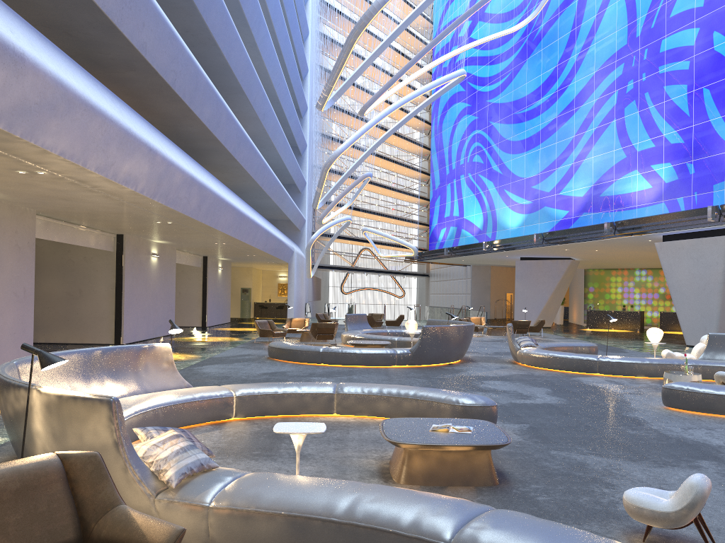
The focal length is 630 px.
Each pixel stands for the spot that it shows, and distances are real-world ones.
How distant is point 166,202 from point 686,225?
16.9 metres

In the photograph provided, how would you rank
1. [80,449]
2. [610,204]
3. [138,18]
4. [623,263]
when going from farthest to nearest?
[623,263]
[610,204]
[138,18]
[80,449]

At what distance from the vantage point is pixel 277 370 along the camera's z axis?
13545mm

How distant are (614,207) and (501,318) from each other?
25.2 m

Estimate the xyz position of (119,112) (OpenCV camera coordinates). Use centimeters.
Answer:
(-386, -287, 996)

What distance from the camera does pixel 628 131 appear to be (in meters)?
26.0

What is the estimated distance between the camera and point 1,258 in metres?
12.7

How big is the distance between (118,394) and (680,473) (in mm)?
6123

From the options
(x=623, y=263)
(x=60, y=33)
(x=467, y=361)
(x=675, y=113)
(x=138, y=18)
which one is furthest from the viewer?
(x=623, y=263)

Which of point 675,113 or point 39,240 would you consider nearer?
point 39,240

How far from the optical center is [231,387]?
27.1 ft

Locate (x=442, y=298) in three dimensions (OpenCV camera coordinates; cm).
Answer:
(746, 54, 5878)

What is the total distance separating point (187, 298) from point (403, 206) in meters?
33.1

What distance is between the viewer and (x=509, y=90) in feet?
115

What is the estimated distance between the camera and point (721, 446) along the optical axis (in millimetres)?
7215

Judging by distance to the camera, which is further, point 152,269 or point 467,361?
point 152,269

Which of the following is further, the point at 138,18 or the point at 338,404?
the point at 138,18

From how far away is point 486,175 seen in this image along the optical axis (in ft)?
123

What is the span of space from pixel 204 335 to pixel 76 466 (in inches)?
848

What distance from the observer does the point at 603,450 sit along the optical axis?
22.8 feet

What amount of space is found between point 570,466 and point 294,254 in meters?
30.4

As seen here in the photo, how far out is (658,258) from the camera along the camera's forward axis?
33261mm

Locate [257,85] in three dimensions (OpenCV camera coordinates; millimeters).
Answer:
(-3760, -7438, 22440)
